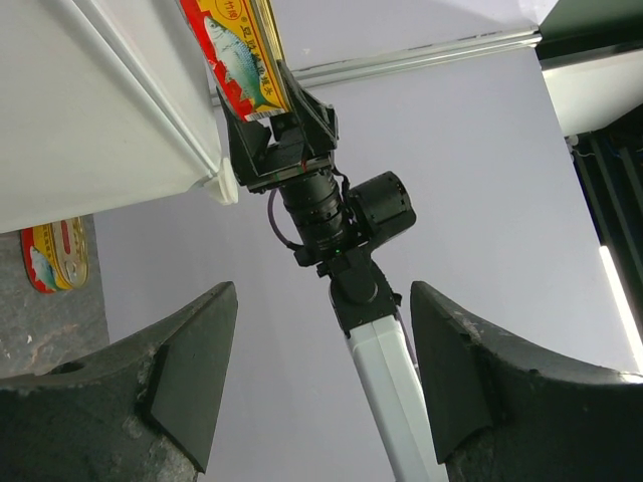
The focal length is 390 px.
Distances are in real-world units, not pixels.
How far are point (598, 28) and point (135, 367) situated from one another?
155.0 centimetres

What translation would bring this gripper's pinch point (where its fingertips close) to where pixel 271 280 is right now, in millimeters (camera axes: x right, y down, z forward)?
(-102, 56, 583)

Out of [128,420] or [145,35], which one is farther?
[145,35]

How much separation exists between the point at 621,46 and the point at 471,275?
106.7 cm

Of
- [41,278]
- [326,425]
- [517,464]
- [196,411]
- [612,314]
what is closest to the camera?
[517,464]

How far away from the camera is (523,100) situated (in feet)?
2.70

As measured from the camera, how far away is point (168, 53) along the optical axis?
0.744 feet

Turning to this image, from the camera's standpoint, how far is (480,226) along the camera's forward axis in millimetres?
766

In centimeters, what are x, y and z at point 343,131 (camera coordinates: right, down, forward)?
(3.1, -22.0, 78.9)

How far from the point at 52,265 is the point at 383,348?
1.440ft

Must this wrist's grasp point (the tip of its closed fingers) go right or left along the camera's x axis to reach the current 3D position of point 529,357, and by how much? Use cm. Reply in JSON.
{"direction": "right", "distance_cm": 4.2}

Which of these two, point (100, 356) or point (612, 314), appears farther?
point (612, 314)

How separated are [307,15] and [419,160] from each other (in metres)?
0.34

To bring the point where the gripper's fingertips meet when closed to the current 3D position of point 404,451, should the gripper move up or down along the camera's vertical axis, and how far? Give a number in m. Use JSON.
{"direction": "down", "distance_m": 0.185}

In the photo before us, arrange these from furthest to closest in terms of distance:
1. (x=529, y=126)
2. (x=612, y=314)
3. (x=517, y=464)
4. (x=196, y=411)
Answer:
(x=529, y=126) → (x=612, y=314) → (x=196, y=411) → (x=517, y=464)

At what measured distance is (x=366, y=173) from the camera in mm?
775

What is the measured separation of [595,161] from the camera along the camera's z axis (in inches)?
87.00

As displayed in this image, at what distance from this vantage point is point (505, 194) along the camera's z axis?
2.565ft

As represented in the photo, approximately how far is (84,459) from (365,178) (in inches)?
29.01

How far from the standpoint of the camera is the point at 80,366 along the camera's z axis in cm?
7.6

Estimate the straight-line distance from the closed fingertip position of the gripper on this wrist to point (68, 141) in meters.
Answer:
0.15

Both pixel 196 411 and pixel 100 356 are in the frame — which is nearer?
pixel 100 356

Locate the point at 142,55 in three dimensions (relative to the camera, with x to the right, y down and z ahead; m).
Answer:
(-0.084, -0.083, 0.175)

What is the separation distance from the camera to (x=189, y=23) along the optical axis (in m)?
0.23

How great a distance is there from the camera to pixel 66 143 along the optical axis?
7.79 inches

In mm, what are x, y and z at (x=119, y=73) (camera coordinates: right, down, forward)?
(-86, -69, 160)

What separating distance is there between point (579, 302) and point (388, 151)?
473mm
